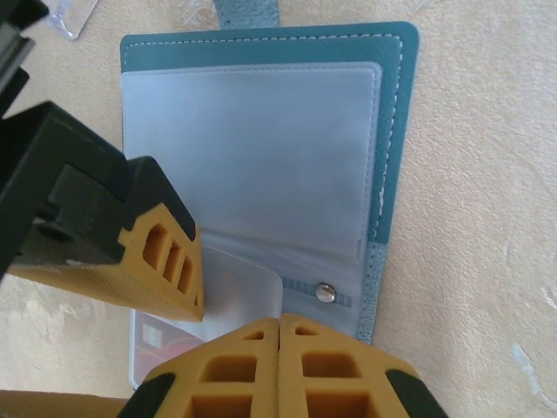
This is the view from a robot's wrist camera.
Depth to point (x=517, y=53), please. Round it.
8 centimeters
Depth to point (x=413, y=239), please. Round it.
10 centimeters
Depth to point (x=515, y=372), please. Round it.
9 centimeters
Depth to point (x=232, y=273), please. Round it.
12 centimeters
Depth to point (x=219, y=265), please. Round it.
12 centimeters
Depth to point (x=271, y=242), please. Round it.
12 centimeters
